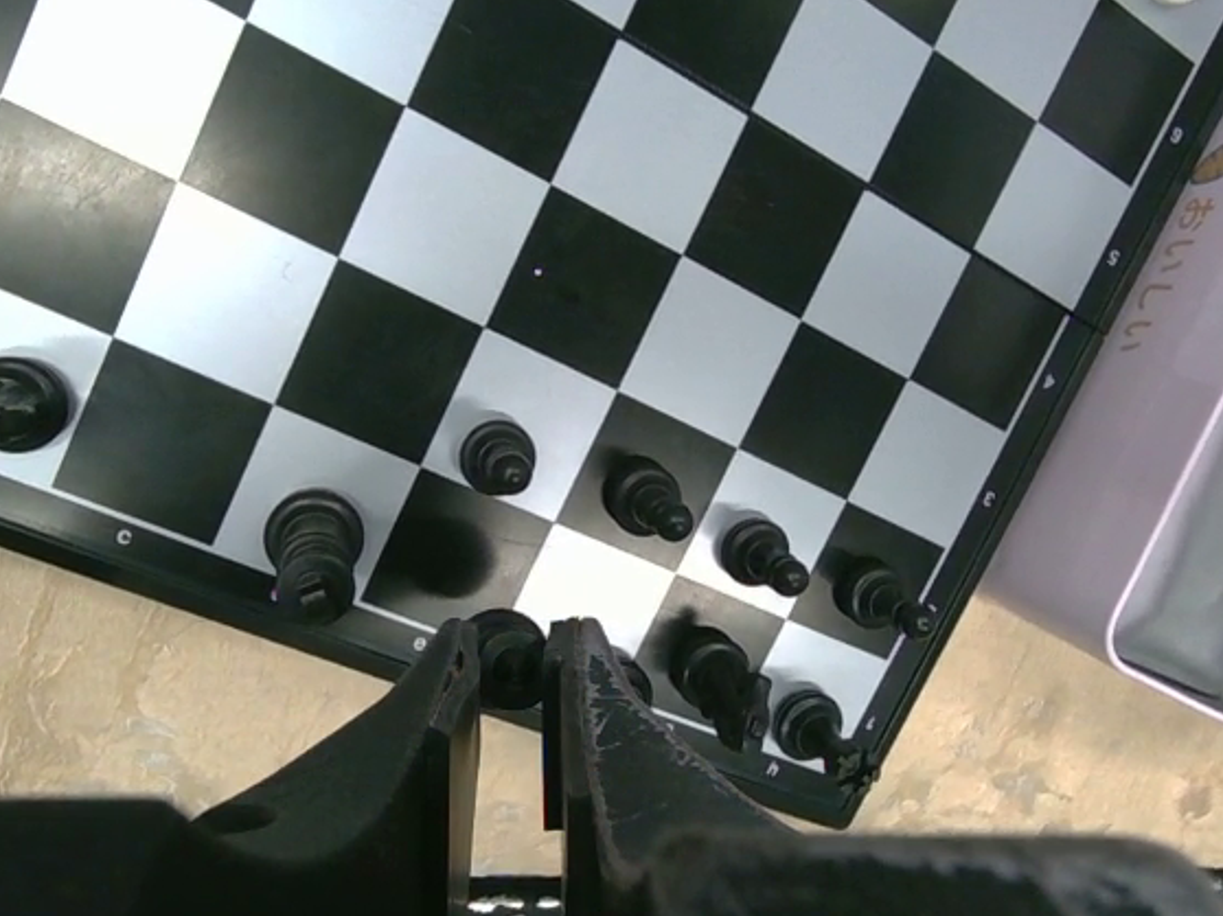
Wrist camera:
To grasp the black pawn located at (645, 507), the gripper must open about 1.6cm.
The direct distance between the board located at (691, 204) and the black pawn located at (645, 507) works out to 6.4cm.
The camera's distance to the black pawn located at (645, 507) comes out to 19.7cm.
